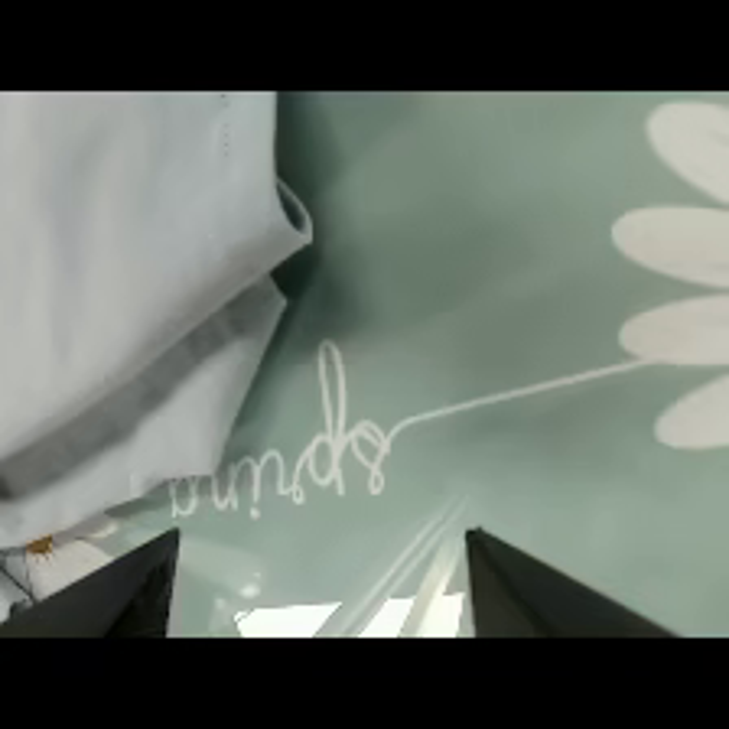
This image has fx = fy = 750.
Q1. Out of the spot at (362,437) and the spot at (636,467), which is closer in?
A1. The spot at (636,467).

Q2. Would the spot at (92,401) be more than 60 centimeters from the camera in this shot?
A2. No.

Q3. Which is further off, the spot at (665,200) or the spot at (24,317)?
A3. The spot at (24,317).

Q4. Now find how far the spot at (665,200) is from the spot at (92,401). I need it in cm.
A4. 19.8 centimeters.

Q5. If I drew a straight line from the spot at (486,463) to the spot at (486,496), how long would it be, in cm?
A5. 1.0 centimeters.

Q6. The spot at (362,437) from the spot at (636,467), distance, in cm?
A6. 7.3 centimeters.

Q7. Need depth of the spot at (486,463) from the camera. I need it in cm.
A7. 19.5 centimeters.

